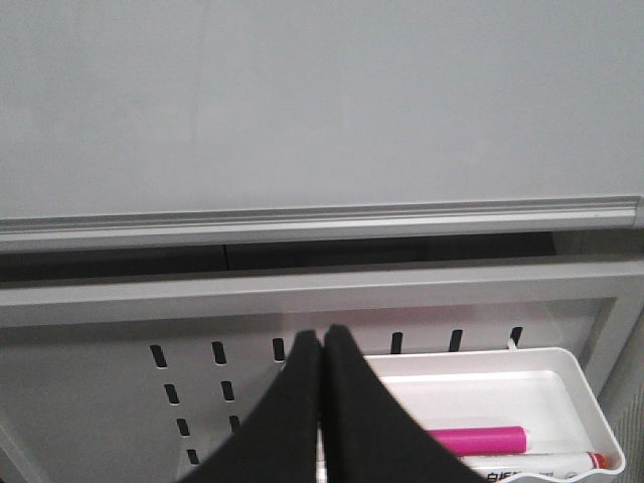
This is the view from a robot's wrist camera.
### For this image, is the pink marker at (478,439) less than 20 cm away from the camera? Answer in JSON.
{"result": false}

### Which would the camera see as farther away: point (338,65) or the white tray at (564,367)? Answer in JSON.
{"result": "white tray at (564,367)"}

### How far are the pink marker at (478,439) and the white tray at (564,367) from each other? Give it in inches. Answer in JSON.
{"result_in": 3}

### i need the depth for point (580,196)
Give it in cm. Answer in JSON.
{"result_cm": 29}

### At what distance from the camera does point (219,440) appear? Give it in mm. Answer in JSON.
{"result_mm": 425}

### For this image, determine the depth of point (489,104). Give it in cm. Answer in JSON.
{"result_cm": 25}

